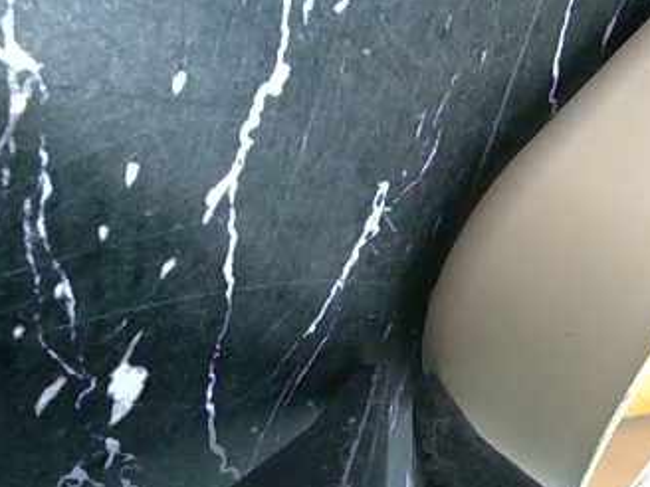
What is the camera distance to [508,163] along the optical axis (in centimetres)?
14.6

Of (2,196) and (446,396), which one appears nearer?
(2,196)

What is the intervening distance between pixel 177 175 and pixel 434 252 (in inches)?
2.62

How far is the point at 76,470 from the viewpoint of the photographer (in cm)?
10.0

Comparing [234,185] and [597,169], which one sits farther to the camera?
[597,169]

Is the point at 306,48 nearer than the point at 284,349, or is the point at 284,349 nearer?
the point at 306,48

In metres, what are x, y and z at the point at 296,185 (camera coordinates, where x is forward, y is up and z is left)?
(0.104, 0.008, 0.004)

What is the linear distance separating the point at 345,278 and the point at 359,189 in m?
0.017

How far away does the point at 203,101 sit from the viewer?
8.5 centimetres

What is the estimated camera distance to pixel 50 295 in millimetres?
84

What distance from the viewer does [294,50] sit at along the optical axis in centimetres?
9.1

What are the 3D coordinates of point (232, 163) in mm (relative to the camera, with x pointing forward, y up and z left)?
(93, 9, 11)

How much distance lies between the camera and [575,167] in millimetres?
129

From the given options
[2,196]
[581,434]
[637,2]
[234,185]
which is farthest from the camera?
[637,2]

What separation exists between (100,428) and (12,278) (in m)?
0.029

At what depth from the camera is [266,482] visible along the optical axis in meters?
0.088

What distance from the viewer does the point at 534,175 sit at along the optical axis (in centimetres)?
13.3

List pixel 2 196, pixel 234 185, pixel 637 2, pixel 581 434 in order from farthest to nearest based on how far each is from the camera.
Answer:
1. pixel 637 2
2. pixel 581 434
3. pixel 234 185
4. pixel 2 196

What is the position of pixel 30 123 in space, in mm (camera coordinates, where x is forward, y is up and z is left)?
(73, 11, 26)

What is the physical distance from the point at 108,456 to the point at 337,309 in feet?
0.139

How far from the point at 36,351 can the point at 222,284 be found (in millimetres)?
25

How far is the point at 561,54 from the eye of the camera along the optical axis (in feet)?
0.459
